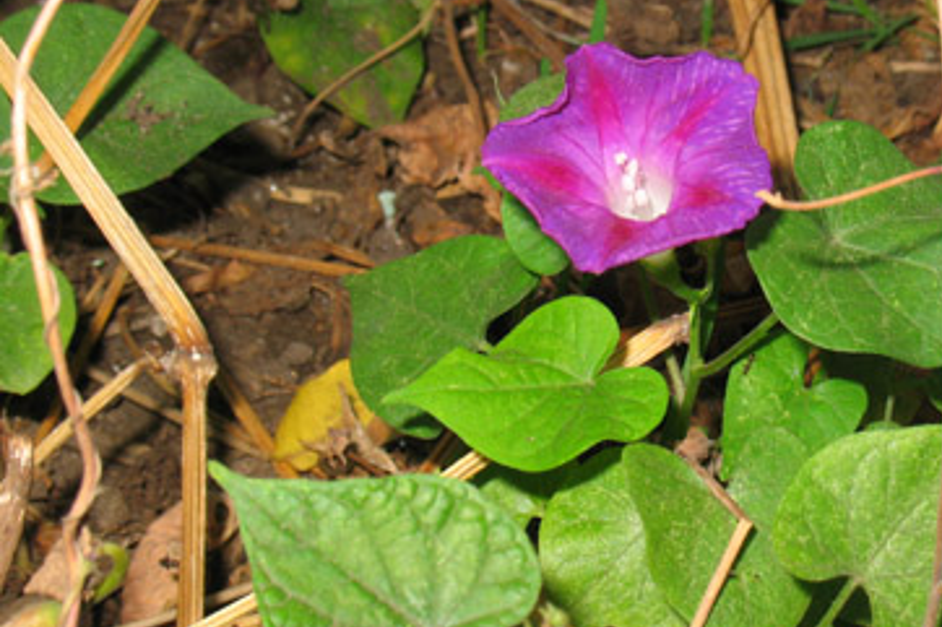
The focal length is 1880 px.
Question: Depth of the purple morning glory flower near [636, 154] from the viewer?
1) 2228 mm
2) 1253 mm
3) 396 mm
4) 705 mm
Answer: 3

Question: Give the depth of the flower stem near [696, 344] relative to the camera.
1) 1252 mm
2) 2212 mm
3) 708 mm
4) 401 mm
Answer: 4

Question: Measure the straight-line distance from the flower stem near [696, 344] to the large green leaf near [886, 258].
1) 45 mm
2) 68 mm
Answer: 1

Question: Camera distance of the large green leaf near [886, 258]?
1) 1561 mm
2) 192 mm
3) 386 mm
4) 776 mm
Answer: 3

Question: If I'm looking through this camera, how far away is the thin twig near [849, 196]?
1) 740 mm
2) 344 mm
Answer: 2

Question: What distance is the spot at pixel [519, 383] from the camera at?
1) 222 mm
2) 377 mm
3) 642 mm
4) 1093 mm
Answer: 2

